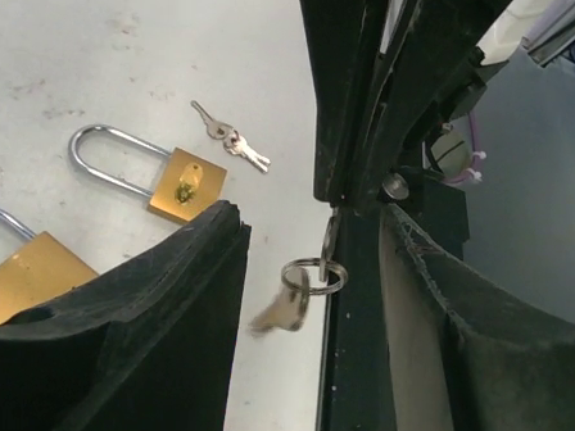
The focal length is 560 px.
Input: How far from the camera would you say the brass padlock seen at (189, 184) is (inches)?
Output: 16.7
